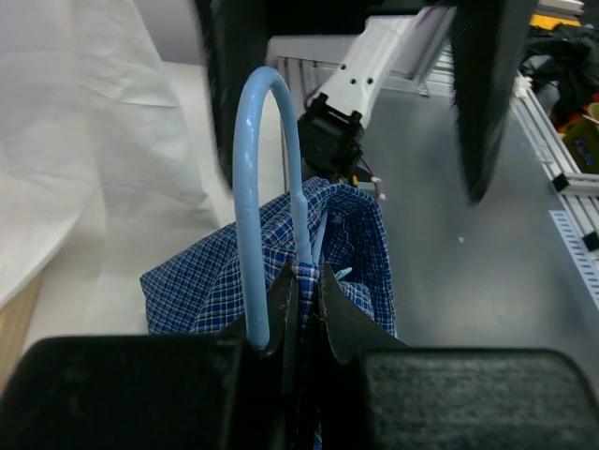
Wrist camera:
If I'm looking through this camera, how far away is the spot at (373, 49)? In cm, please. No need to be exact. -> 42 cm
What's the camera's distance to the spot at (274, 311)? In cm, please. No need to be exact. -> 9 cm
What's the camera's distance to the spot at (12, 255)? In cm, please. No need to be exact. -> 35 cm
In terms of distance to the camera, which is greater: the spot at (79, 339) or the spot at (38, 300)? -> the spot at (38, 300)
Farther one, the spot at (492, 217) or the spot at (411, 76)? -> the spot at (411, 76)
